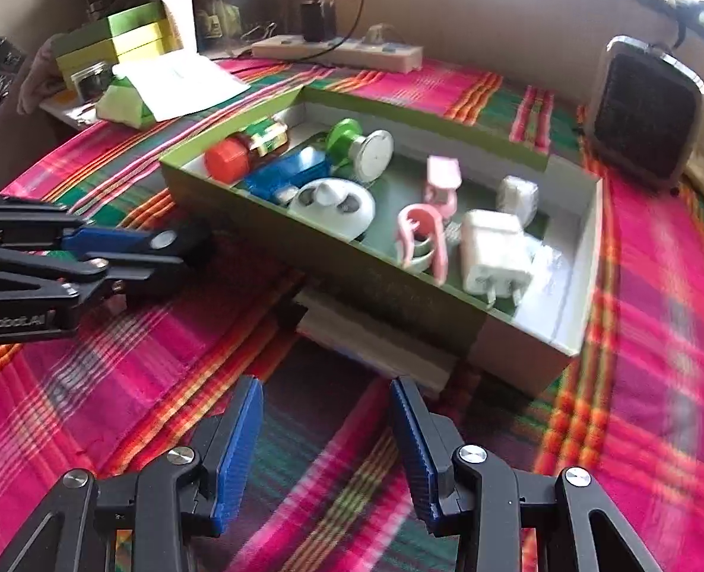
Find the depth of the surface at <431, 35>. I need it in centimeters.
49.5 centimeters
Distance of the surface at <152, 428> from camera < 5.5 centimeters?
no
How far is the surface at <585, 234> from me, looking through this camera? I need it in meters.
0.181 meters
